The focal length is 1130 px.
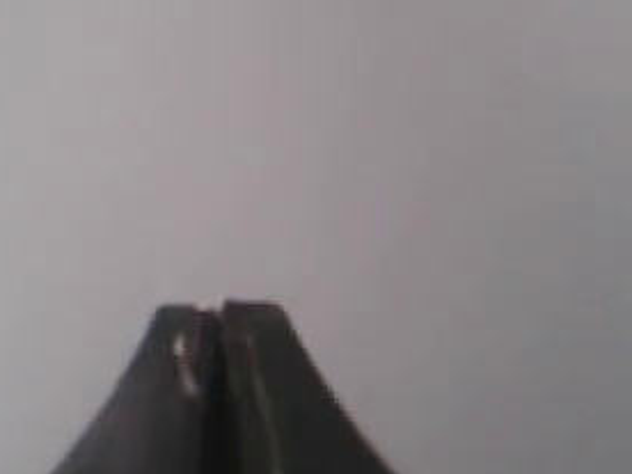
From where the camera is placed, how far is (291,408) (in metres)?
0.095

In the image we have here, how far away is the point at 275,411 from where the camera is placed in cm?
9.5

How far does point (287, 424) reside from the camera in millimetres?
93

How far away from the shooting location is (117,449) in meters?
0.087
